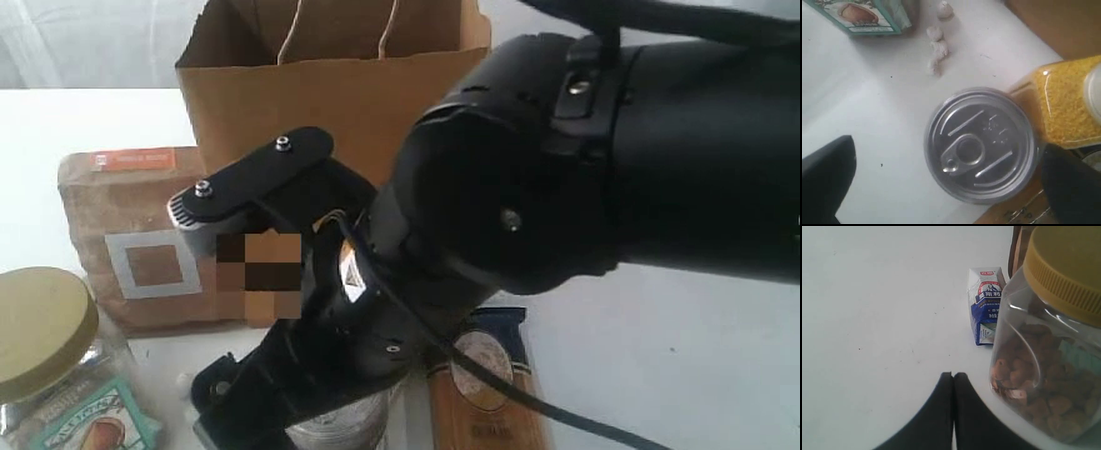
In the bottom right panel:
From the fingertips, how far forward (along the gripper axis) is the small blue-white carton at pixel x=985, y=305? 14.4 centimeters from the fingertips.
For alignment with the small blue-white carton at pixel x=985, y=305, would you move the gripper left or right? Confirmed: right.
